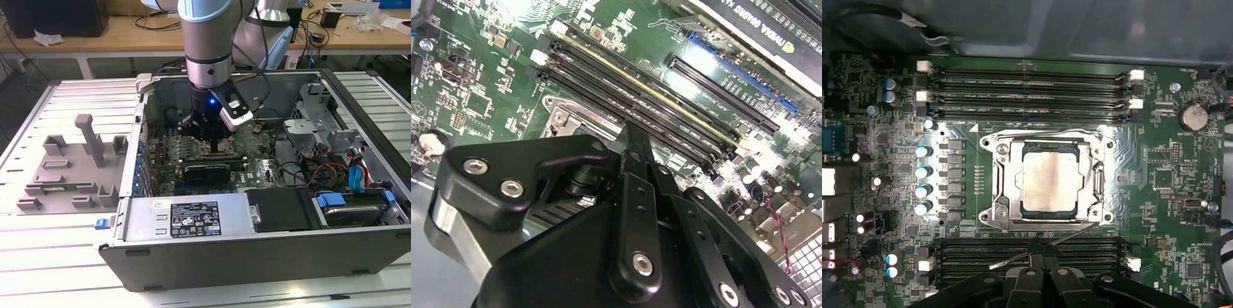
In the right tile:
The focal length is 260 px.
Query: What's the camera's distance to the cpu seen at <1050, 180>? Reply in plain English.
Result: 19 centimeters from the camera.
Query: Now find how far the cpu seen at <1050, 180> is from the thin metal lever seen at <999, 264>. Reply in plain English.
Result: roughly 7 centimeters
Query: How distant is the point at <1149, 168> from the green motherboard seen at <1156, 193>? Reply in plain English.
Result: That's roughly 2 centimeters.
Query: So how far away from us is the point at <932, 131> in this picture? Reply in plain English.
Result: Approximately 19 centimeters.
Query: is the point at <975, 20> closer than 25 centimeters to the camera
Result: yes
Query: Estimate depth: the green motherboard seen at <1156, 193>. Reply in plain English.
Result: 20 centimeters, roughly.
